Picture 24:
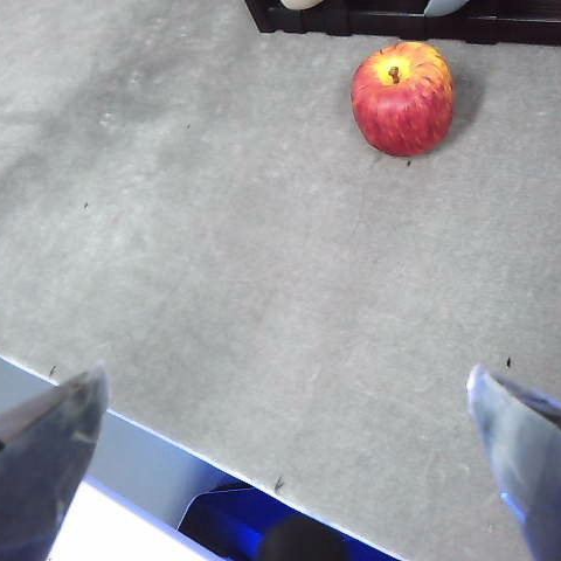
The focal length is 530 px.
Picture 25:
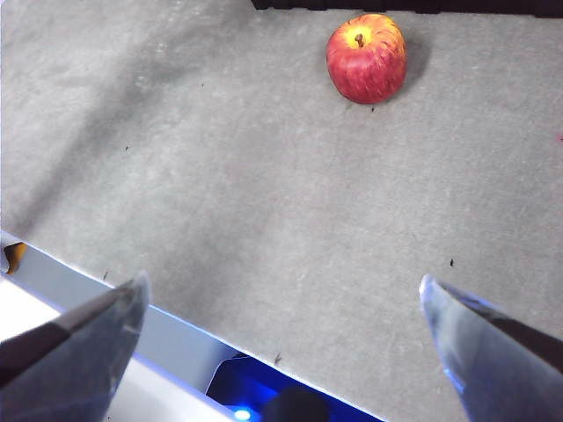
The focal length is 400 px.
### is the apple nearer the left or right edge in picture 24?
right

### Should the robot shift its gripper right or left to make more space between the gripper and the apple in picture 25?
left

